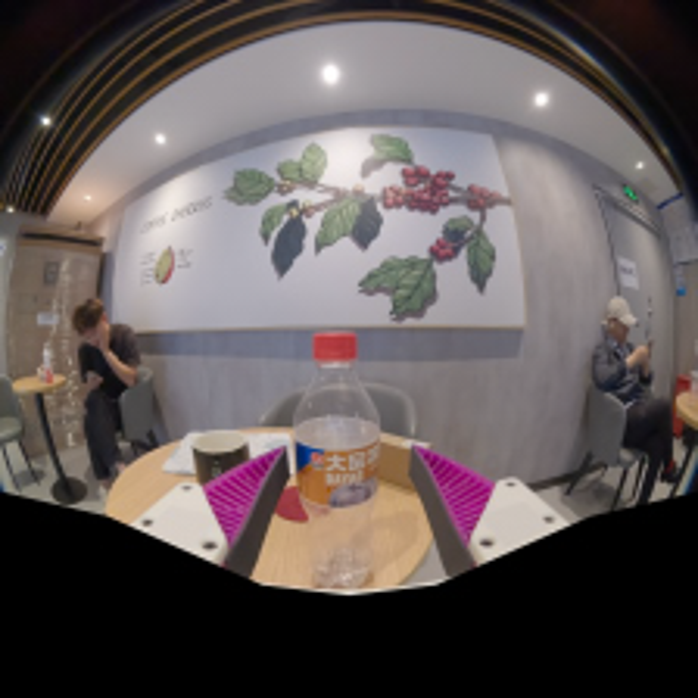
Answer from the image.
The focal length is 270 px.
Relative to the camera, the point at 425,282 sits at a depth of 127.4 centimeters.
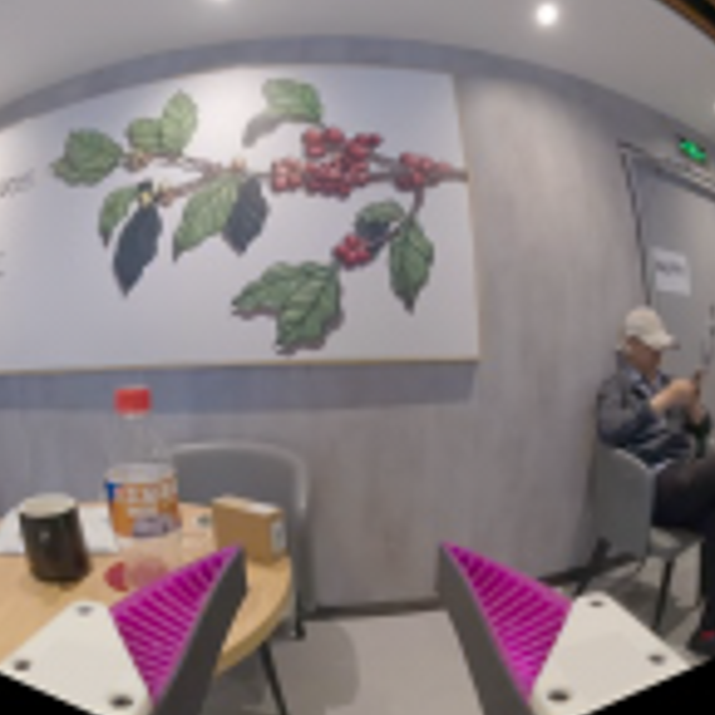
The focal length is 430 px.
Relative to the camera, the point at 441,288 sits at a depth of 153.9 centimeters.
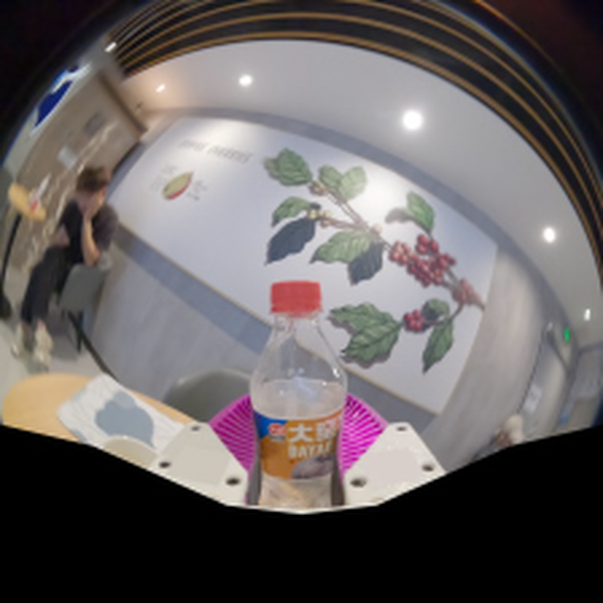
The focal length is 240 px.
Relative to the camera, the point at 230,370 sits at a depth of 103.3 centimeters.
